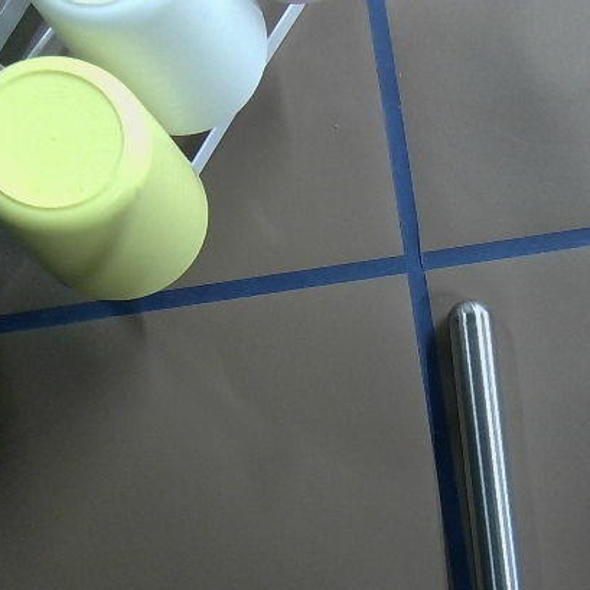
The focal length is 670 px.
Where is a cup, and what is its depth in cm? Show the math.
Location: (64, 155)
Opposite edges: (20, 240), (149, 114)
Span in the image = √((149 − 20)² + (240 − 114)²) = 180 px
Actual span ≈ 5.8 cm
Depth = focal length × actual span ÷ span in the image = 670 × 5.8 ÷ 180 = 21.6 cm
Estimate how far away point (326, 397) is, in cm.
36.2
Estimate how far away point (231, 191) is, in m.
0.360
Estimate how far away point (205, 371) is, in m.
0.362
